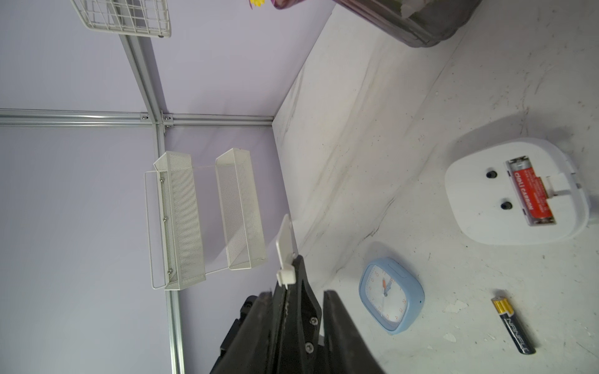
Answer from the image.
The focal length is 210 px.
Depth check: which is nearer the camera, point <274, 197> or point <96, 78>?
Answer: Point <96, 78>.
please estimate depth for point <132, 300>
Measure in cm.
Answer: 57.4 centimetres.
Which is the closer of the two, point <338, 21> or point <268, 153>?
Answer: Point <338, 21>.
More than 10 centimetres between the camera and point <245, 344>?
Answer: No.
Camera-to-point <393, 166> range (cm)?
Answer: 35.2 centimetres.
distance point <96, 78> and point <393, 166>
Measure in cm.
Answer: 70.3 centimetres.
Between point <338, 21> and point <132, 300>, how far is it (cm)?
Answer: 82.4 centimetres.
